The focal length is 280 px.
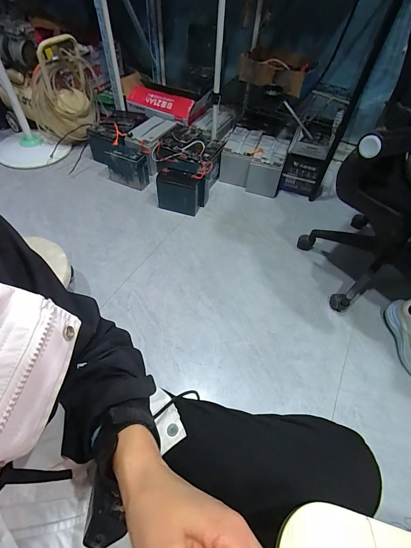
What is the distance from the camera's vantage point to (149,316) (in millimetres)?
956

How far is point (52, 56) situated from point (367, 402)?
1883mm

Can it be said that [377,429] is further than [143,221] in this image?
No

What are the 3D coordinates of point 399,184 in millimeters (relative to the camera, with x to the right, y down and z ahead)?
(529, -242, 764)

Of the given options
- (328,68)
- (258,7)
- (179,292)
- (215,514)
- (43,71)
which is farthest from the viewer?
(328,68)

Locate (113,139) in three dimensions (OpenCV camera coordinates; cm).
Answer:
(-44.6, -65.1, 136.6)

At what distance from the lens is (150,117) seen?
149.8 cm

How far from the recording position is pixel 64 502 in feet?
0.923

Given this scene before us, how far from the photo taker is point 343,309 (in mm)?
1015

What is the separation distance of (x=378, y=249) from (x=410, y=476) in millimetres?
715

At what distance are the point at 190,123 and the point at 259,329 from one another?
1.145m

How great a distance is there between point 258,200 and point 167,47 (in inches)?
43.87

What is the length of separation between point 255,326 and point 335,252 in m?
0.511

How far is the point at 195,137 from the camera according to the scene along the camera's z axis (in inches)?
54.76

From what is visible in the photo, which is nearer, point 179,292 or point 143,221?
point 179,292

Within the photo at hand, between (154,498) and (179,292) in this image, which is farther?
(179,292)

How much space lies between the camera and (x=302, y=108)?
1462 millimetres

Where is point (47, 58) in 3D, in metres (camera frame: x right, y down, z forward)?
(-0.735, -1.001, 1.305)

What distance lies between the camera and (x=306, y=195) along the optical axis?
1.414 metres

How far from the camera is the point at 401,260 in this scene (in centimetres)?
105.1

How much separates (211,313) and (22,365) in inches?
31.93

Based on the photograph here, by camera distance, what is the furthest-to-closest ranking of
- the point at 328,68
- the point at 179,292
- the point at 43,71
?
the point at 328,68 → the point at 43,71 → the point at 179,292

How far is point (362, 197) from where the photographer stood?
2.659 ft
